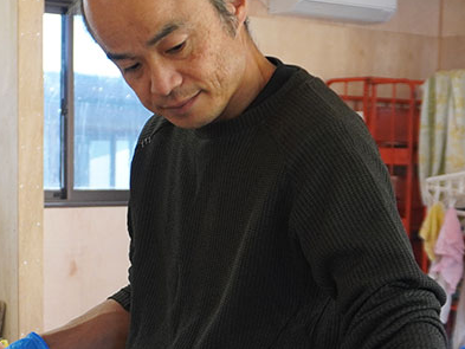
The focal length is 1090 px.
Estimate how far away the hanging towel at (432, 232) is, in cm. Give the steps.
Edges: (441, 203), (427, 258)
Real span ≈ 34.2 cm
Span in the image = sqrt((441 - 427)^2 + (258 - 203)^2) = 57 px
Distance from the camera = focal length * real span / span in the image = 1090 * 34.2 / 57 = 654.0 cm
